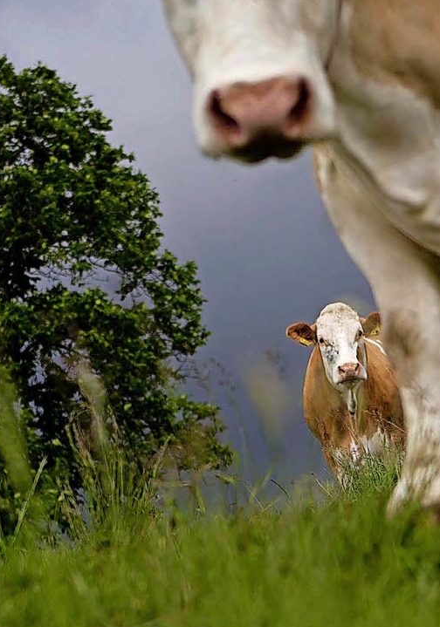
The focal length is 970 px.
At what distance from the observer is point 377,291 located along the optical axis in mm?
4474

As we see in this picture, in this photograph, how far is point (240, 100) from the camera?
10.2 feet

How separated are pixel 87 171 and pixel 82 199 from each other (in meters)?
0.55

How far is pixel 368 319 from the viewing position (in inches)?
419

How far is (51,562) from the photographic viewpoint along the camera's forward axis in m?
3.61

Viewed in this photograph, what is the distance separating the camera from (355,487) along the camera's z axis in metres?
5.65

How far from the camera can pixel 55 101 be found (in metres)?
16.8

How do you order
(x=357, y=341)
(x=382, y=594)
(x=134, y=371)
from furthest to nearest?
(x=134, y=371)
(x=357, y=341)
(x=382, y=594)

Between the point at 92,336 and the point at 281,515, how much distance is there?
10745mm

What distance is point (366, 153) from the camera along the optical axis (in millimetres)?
4228

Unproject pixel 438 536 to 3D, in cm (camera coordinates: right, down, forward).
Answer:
(74, 76, 328)

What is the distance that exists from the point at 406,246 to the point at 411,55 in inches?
35.1

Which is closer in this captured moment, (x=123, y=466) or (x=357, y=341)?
(x=123, y=466)

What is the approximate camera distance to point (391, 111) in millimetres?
4101

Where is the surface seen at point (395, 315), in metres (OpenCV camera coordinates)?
(0.81, 0.01, 4.45)

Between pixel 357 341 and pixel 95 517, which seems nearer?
pixel 95 517

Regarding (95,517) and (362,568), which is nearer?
(362,568)

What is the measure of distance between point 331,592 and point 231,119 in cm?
161

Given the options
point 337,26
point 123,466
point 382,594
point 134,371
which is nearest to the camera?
point 382,594

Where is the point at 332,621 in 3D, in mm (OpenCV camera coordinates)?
(229, 629, 1980)

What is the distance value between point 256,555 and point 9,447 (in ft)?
2.88

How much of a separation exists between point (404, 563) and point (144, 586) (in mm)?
803

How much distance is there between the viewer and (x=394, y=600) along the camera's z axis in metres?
2.42
